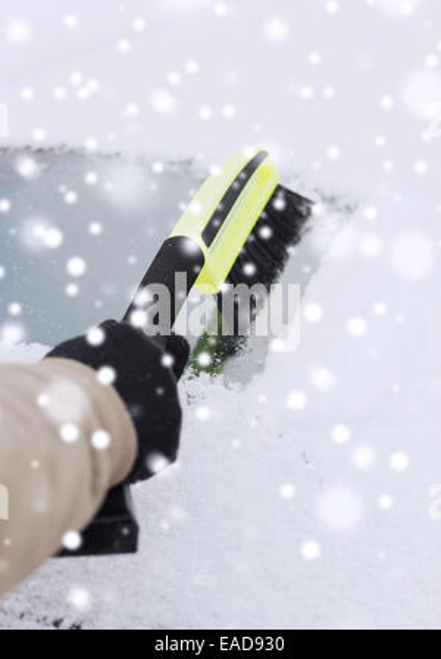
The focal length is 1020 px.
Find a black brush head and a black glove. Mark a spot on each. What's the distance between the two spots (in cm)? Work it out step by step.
Black brush head: at (266, 250), depth ~ 109.1 cm
Black glove: at (140, 386), depth ~ 70.3 cm
Gap across the image ~ 16.1 cm
Depth gap = 109.1 - 70.3 = 38.8 cm
Total distance = sqrt(gap across the image**2 + depth gap**2) = sqrt(16.1**2 + 38.8**2) = 42.0 cm
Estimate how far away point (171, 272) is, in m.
0.945
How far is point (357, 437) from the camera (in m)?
0.943
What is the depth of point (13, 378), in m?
0.651
